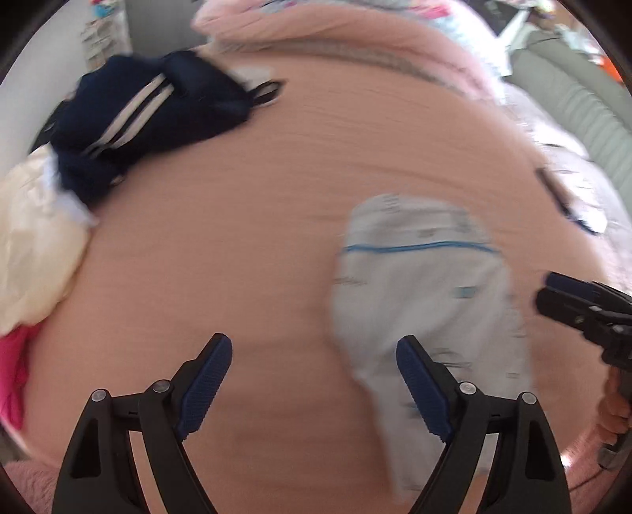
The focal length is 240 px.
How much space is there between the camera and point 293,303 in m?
0.147

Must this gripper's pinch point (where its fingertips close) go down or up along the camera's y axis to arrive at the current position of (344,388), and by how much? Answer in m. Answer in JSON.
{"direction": "down", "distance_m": 0.032}

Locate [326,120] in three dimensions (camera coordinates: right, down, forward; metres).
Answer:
(0.018, -0.180, 0.254)

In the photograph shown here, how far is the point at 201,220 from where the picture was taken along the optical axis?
6.74 inches

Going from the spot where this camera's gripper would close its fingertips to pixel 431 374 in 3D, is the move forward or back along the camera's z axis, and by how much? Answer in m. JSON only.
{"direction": "back", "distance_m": 0.057}

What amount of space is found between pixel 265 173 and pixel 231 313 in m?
0.127

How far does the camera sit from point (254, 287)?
0.489 feet

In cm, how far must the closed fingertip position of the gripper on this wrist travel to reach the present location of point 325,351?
1.5

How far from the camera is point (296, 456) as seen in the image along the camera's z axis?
0.338 feet

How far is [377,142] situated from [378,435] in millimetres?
271

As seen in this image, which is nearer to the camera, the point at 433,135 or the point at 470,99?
the point at 433,135

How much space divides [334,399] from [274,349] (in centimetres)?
4.4

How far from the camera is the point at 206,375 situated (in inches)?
3.38

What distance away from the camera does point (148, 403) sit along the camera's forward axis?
5.6 centimetres

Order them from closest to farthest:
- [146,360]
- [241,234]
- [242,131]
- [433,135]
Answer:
[146,360], [241,234], [242,131], [433,135]

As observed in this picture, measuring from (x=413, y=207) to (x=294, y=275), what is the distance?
3.60 inches

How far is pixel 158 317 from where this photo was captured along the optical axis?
13.3cm

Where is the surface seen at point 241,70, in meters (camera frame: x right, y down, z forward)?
(-0.116, -0.329, 0.288)

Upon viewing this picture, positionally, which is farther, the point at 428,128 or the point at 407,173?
the point at 428,128

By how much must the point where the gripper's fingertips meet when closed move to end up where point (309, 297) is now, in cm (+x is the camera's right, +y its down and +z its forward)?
(-0.2, -1.7, 1.8)

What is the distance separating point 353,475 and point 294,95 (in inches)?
16.58

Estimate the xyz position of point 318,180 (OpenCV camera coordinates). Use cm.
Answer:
(0.5, -7.6, 19.9)

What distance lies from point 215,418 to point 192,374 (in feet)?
0.175

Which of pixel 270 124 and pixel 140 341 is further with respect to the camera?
pixel 270 124

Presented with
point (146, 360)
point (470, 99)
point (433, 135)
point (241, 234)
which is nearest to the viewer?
point (146, 360)

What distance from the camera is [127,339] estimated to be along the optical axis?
123 mm

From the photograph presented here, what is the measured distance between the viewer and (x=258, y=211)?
178 millimetres
